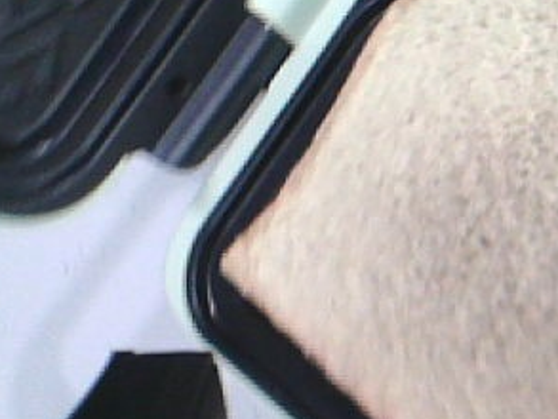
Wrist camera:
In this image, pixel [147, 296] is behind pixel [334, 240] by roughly 15 cm.
